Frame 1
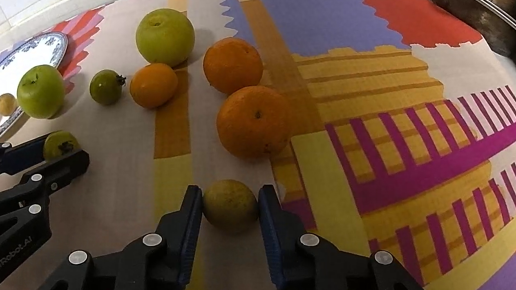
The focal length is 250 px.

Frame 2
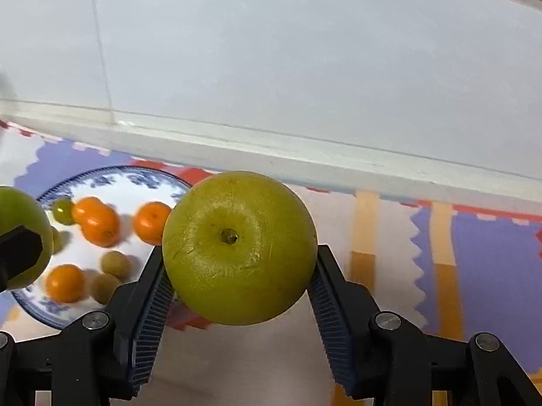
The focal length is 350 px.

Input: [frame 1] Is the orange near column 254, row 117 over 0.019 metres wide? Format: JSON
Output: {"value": true}
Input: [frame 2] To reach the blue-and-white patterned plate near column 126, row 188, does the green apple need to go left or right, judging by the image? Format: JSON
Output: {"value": "left"}
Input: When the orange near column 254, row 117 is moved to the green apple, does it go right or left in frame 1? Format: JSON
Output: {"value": "left"}
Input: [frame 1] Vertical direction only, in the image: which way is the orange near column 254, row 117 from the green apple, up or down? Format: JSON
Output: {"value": "down"}
